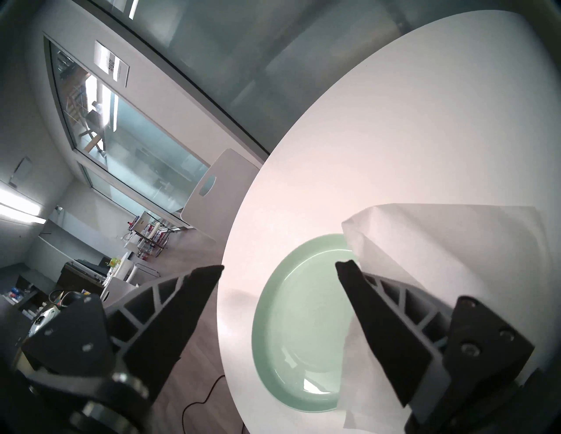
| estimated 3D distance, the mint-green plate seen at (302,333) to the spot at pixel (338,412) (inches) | 4 |
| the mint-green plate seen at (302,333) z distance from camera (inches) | 9 |
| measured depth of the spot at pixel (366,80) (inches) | 20 |
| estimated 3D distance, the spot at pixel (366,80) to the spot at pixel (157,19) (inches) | 40 |
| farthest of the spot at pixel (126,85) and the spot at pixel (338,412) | spot at pixel (126,85) |
